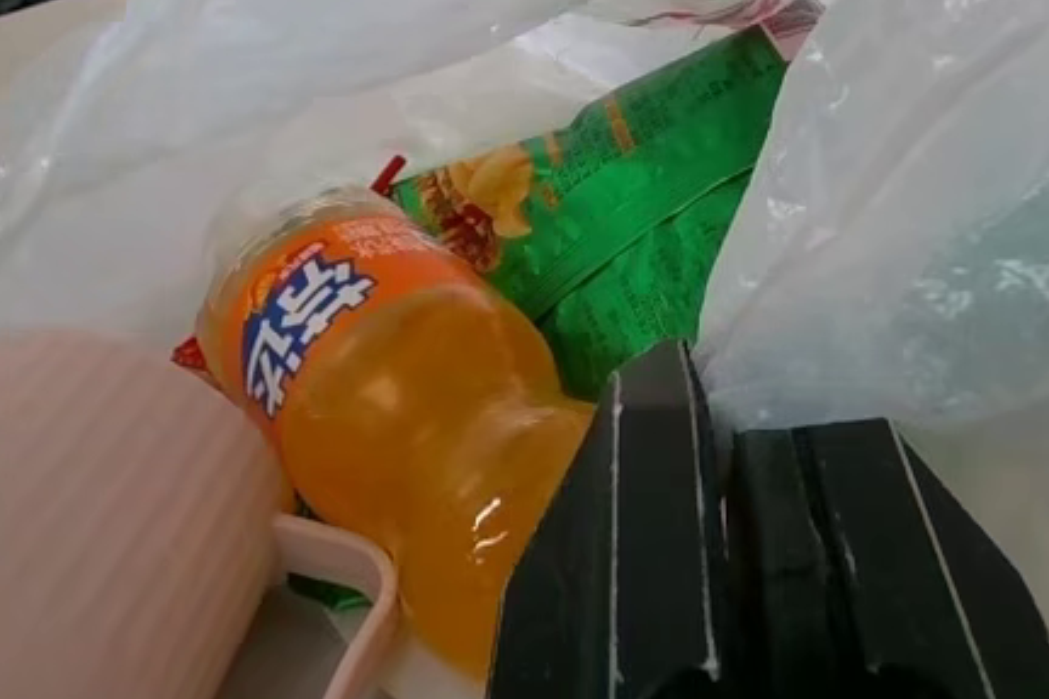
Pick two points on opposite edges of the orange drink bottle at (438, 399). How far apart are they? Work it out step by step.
Actual span: about 5.1 cm
Opposite edges: (313, 511), (527, 321)
Span in the image = sqrt((527 - 313)^2 + (511 - 321)^2) = 286 px
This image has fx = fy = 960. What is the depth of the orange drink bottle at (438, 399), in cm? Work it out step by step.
Distance from the camera = focal length * actual span / span in the image = 960 * 5.1 / 286 = 17.1 cm
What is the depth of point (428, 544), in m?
0.151
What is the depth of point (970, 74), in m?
0.078
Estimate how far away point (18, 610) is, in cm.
14.2
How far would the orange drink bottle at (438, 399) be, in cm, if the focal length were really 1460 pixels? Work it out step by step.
Distance from the camera = focal length * actual span / span in the image = 1460 * 5.1 / 286 = 26.0 cm
